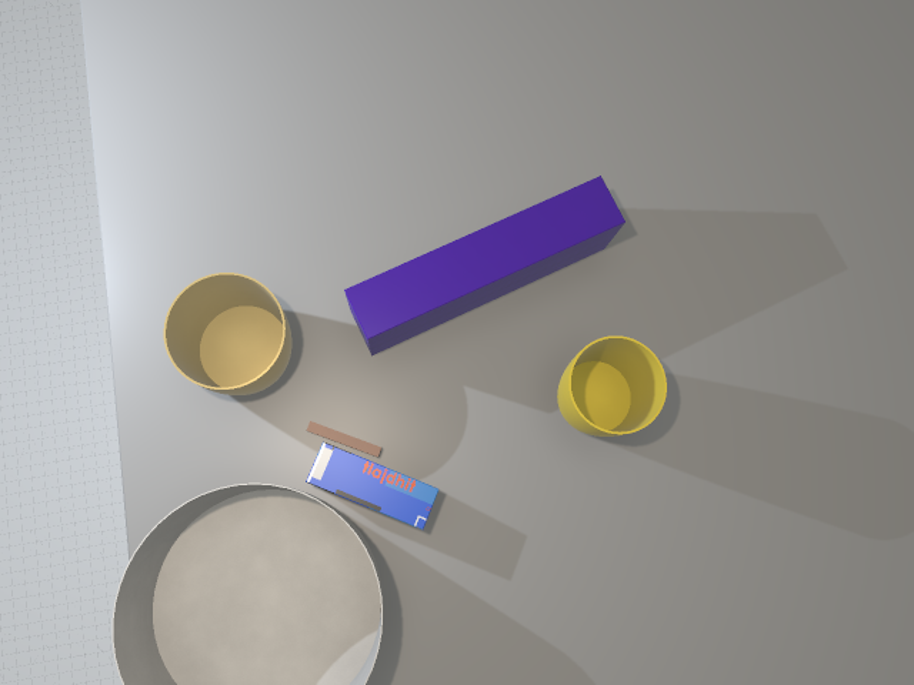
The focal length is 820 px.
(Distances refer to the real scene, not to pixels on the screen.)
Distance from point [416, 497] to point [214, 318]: 10.3 in
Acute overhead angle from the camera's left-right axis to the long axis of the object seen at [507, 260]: 26 degrees
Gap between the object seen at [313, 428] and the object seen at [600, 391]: 6.8 in
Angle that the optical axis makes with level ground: 79 degrees
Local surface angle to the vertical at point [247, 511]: 90 degrees
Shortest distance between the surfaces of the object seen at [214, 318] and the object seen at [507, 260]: 2.2 in
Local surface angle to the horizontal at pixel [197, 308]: 85 degrees
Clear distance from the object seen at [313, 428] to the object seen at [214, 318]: 1.9 in
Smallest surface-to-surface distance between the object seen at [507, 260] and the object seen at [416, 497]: 3.7 in
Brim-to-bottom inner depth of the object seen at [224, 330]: 3.5 in
